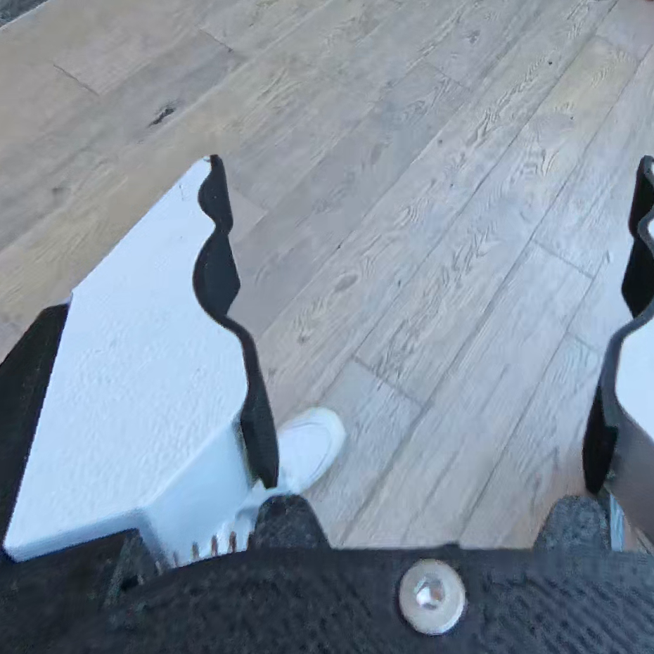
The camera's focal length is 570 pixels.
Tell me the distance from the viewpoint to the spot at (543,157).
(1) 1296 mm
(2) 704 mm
(1) 1296 mm
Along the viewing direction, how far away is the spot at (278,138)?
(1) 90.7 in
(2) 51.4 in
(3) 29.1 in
(2) 51.4 in
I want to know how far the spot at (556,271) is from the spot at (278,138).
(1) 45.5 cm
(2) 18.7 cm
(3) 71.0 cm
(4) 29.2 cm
(3) 71.0 cm
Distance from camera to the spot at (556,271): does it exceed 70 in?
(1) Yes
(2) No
(2) No
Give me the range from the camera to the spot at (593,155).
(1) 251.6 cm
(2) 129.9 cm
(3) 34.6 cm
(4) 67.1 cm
(2) 129.9 cm
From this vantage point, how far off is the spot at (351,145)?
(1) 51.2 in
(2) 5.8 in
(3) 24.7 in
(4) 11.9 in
(1) 51.2 in
